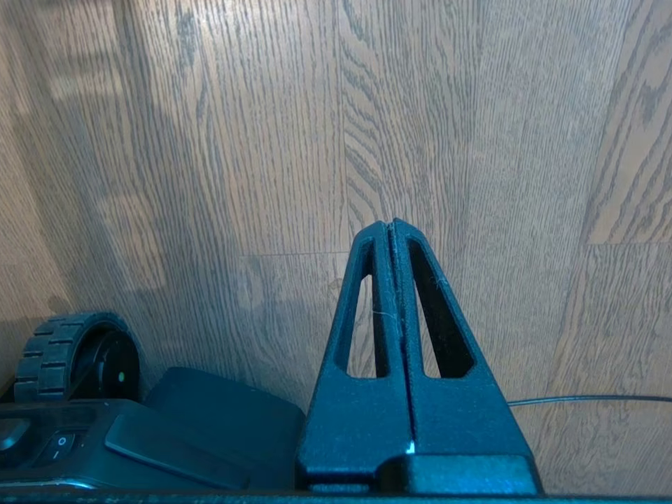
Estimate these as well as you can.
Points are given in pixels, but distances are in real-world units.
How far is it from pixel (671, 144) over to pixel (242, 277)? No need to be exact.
~0.46 m
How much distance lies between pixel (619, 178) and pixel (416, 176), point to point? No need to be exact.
~0.20 m
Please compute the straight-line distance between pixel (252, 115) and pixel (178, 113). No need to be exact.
~0.07 m
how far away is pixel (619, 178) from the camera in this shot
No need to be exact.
~0.44 m
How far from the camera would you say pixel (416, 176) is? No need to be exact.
~0.45 m
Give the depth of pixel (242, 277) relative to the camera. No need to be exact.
~0.52 m
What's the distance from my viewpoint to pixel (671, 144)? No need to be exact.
~0.42 m
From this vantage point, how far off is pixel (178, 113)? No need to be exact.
~0.44 m
